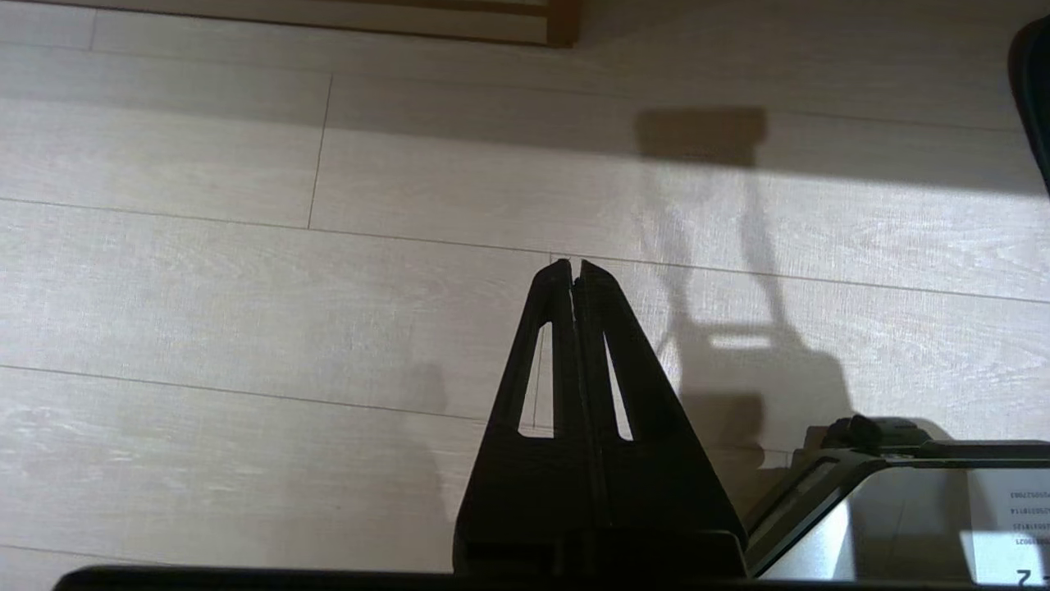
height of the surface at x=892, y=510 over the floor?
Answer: 24.4cm.
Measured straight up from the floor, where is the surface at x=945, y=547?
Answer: 24.3cm.
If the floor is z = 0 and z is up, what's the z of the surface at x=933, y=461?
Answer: 24.4cm.
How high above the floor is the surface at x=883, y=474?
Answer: 24.4cm.
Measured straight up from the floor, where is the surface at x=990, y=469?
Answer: 24.5cm.
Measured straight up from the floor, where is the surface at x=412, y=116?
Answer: 0.0cm.
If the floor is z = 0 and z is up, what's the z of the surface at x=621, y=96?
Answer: 0.0cm.
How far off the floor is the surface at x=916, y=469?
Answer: 24.5cm.
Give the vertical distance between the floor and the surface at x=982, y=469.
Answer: 24.5cm.
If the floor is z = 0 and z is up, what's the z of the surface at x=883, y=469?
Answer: 24.4cm.
